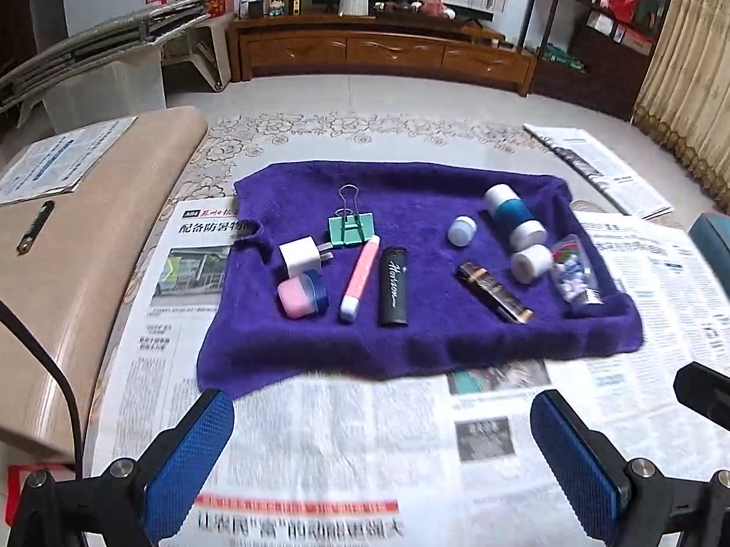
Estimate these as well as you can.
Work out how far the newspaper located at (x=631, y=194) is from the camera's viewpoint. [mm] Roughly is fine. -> 475
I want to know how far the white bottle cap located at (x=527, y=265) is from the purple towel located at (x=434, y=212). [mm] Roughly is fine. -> 117
